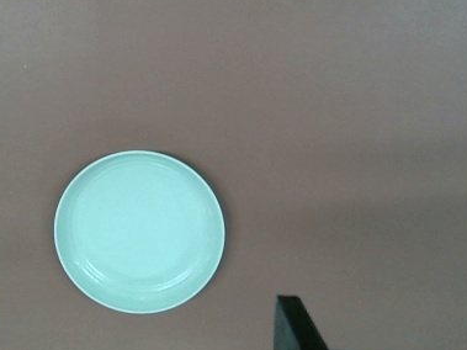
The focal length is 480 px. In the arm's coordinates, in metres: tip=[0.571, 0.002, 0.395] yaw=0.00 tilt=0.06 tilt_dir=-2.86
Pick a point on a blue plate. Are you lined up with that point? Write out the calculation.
Blue plate: pixel (138, 217)
Spot straight below the gripper: (177, 138)
Gap right in the picture ≈ -0.047 m
Gap up in the picture ≈ -0.094 m
Picture right, in the arm's axes = (cos(yaw), sin(yaw)) = (cos(0.00), sin(0.00)) = (1.000, 0.000)
Picture up, in the arm's axes = (-sin(yaw), cos(yaw)) = (0.000, 1.000)
Move = gap right × picture right + gap up × picture up = -0.047 × (1.000, 0.000) + (-0.094) × (0.000, 1.000) = (-0.047, -0.094) m
New position = tip + move = (0.571, 0.002) + (-0.047, -0.094) = (0.524, -0.092) m
Length of the move = √((-0.047)² + (-0.094)²) = 0.105 m
Lined up (within 0.02 m)? 0.105 ≥ 0.02, so no
